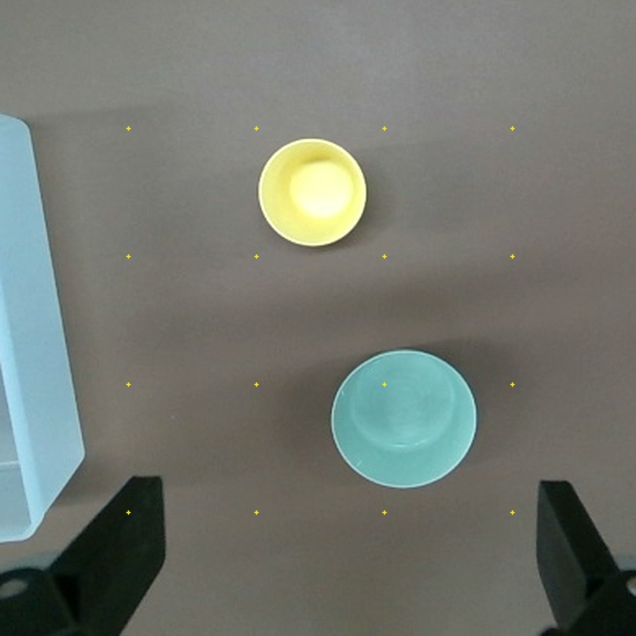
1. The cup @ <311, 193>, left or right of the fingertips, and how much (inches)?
2 in left, roughly.
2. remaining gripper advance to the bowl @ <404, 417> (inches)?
About 15 in, forward only.
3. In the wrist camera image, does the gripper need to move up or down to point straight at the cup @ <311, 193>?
Move the hand up.
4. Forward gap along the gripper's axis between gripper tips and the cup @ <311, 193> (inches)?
Around 15 in to go.
